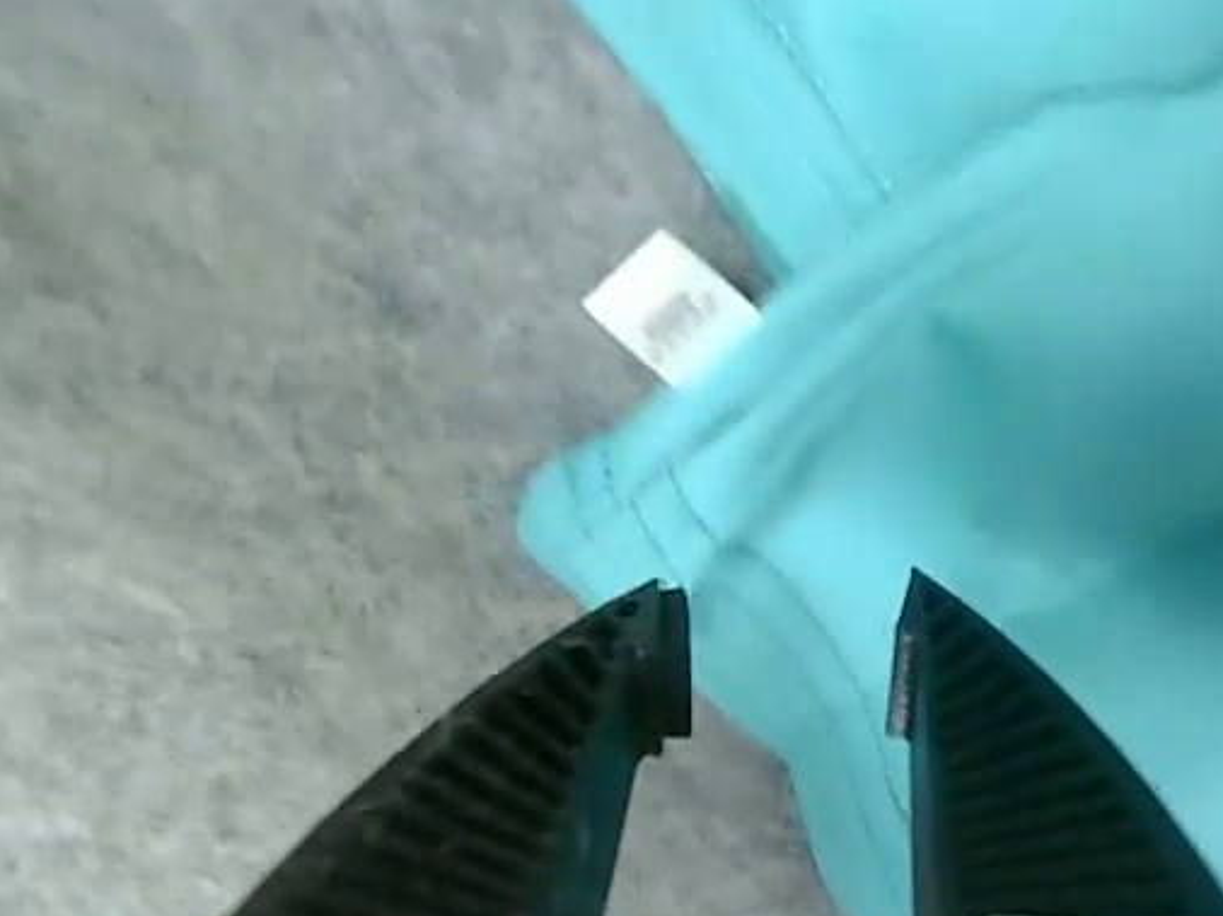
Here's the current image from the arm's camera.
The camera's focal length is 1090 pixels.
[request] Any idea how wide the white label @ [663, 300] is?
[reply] It's about 1.8 centimetres across.
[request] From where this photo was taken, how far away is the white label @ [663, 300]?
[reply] 15.1 centimetres, roughly.
